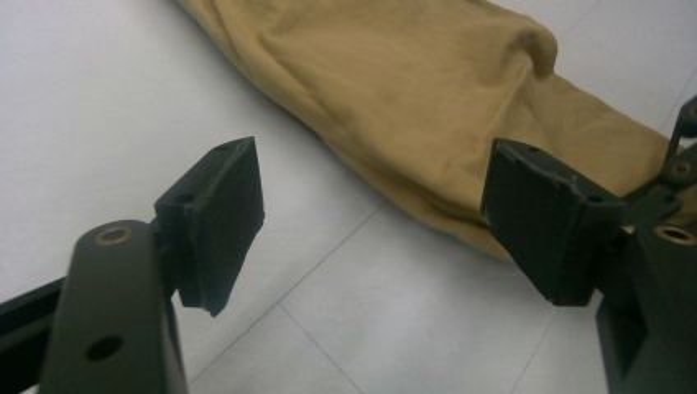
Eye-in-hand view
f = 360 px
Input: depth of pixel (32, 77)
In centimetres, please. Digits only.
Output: 17.5
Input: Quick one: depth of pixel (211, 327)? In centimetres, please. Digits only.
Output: 13.6
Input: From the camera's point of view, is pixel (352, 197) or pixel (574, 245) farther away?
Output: pixel (352, 197)
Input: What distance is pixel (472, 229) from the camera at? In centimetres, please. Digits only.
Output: 16.3
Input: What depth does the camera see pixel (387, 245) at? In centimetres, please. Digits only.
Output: 16.4
